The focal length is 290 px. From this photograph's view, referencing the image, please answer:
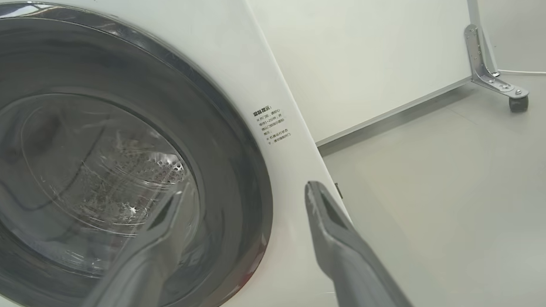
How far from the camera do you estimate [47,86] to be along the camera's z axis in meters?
0.32

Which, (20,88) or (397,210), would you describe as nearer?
(20,88)

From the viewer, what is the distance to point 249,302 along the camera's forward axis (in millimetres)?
484

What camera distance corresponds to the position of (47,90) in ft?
1.06

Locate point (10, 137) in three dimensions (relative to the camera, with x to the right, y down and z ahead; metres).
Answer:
(-0.347, -0.023, 0.361)

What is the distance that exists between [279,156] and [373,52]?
749 mm

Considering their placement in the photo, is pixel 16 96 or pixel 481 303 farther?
pixel 481 303

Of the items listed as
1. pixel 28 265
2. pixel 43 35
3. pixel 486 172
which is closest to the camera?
pixel 43 35

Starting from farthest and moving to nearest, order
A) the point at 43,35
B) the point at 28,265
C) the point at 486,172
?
1. the point at 486,172
2. the point at 28,265
3. the point at 43,35

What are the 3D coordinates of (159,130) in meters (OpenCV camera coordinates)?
(-0.140, -0.028, 0.353)

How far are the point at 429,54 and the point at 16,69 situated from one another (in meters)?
1.04

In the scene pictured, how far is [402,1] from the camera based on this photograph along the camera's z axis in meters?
0.90

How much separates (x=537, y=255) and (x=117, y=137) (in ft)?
2.43

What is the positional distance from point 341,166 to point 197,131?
0.82 meters

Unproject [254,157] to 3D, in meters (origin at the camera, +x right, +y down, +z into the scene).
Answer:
(-0.023, 0.005, 0.346)

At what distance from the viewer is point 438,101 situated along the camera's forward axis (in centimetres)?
113.5

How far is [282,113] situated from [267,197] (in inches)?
4.20

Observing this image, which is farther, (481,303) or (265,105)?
(481,303)

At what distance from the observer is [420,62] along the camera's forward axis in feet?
3.21

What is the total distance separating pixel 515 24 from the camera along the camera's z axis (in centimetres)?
132.0

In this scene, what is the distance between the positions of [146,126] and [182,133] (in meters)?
0.06

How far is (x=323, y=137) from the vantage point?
1140 millimetres

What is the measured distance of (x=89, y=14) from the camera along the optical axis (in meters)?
0.29
